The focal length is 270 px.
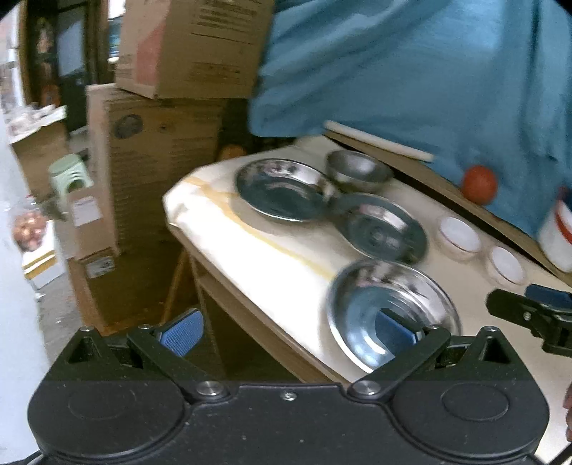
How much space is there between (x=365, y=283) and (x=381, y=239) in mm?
108

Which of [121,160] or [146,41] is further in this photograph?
[121,160]

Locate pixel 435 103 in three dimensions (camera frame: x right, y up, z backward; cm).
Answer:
(27.5, 27.0, -40.6)

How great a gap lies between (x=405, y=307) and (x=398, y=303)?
10 mm

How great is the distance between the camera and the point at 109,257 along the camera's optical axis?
1.459 ft

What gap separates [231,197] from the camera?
39.3 centimetres

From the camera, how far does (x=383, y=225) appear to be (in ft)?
1.344

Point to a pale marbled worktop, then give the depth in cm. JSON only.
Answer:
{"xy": [286, 247], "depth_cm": 34.2}

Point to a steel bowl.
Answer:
(358, 172)

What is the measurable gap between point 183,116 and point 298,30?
224 mm

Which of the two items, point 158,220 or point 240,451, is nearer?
point 240,451

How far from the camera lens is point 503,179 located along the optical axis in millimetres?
372

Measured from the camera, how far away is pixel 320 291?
298mm

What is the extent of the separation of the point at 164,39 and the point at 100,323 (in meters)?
0.608

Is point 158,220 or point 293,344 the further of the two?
point 158,220

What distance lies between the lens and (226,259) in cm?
31.1

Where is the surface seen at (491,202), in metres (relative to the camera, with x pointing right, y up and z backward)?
(0.378, 0.080, -0.396)

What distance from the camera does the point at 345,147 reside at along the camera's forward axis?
53.1 cm

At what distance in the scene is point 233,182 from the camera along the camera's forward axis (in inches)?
16.13
